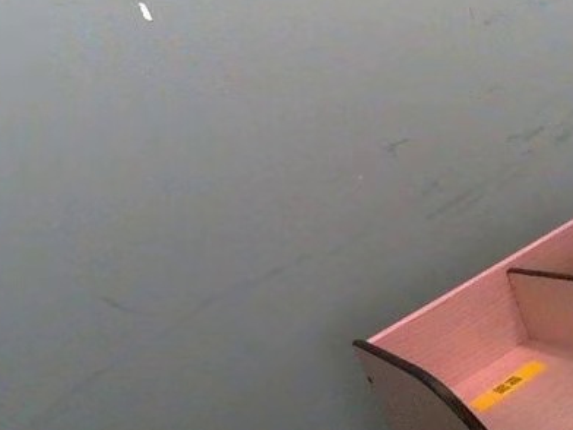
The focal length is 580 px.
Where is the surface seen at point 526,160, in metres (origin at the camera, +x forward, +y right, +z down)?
(0.430, 0.184, -0.042)

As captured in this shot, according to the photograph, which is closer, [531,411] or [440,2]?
[531,411]

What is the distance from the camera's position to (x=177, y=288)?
37.5 cm

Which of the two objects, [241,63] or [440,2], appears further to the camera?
[440,2]

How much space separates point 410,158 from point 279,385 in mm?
184

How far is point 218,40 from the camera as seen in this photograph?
1.206ft

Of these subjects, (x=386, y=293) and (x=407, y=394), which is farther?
(x=386, y=293)

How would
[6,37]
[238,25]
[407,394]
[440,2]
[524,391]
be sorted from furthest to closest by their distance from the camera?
[440,2]
[238,25]
[6,37]
[524,391]
[407,394]

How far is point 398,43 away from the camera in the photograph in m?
0.397

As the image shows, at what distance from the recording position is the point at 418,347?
0.335 metres

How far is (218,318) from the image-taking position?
38.3 centimetres

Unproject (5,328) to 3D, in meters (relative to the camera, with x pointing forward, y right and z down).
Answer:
(0.352, -0.168, 0.068)

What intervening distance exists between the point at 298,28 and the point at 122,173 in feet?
0.474

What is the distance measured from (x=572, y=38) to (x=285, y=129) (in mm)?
236

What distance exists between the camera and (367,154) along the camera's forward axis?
0.399 m

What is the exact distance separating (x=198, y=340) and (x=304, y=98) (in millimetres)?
174

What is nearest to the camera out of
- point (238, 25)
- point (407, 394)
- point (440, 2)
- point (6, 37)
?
point (407, 394)

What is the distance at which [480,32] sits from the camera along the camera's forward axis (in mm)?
411

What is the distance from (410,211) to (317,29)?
13.8 centimetres

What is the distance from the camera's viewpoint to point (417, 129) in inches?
15.98

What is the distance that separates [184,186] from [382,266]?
0.148 metres

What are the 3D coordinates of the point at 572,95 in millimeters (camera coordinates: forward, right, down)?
(435, 221, -92)

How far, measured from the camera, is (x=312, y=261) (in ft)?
1.298
